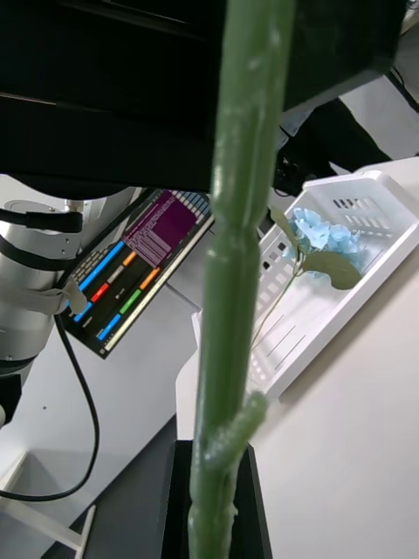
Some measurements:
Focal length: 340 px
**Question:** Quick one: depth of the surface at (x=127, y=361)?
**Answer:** About 243 cm.

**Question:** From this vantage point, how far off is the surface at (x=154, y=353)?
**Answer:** About 244 cm.

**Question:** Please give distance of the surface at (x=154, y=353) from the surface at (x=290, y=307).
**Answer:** About 193 cm.

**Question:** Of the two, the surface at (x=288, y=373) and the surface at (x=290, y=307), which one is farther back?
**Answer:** The surface at (x=290, y=307).

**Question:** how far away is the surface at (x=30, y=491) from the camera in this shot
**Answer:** About 258 cm.

